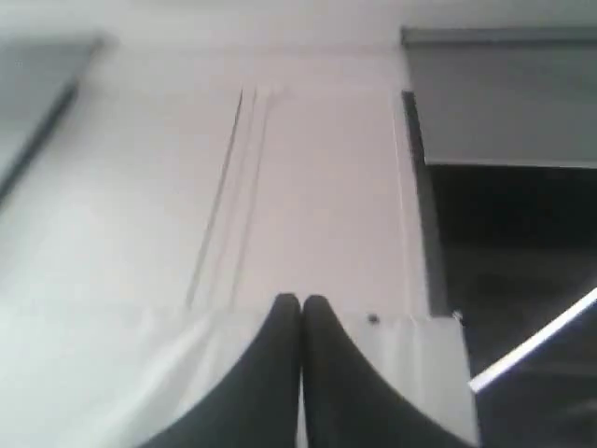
From where the picture was taken, pixel [373, 141] is about 428 millimeters away.
In camera coordinates, pixel [381, 137] has a depth of 432 millimeters.
The depth of pixel [345, 131] is 440 millimeters.
